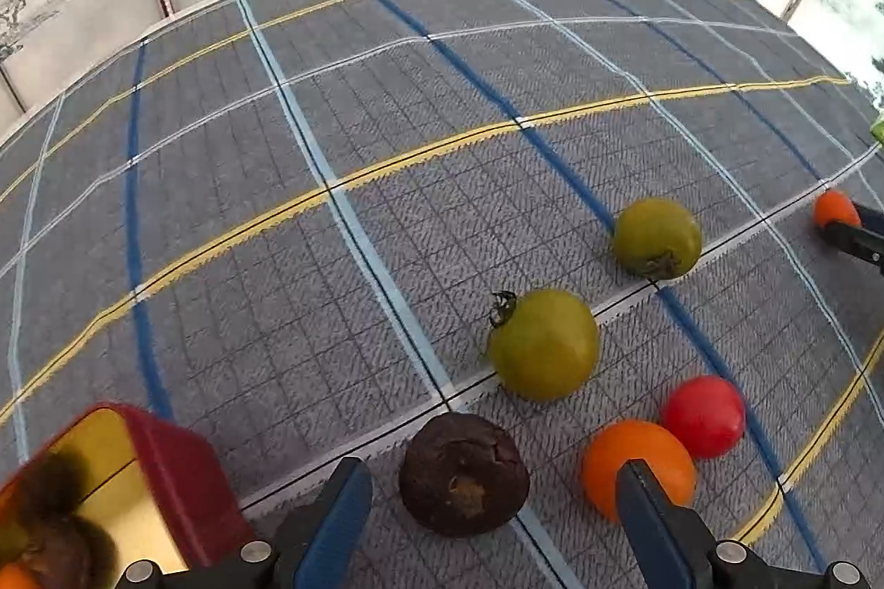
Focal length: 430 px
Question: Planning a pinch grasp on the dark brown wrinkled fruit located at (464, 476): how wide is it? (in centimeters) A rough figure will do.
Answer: 4cm.

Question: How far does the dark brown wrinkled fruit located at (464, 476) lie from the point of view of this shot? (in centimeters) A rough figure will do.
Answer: 12cm.

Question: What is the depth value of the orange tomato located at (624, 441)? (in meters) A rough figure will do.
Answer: 0.13m.

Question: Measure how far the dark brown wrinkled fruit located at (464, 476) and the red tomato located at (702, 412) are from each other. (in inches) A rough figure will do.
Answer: 3in.

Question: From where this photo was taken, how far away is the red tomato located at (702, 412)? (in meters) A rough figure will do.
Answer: 0.14m.

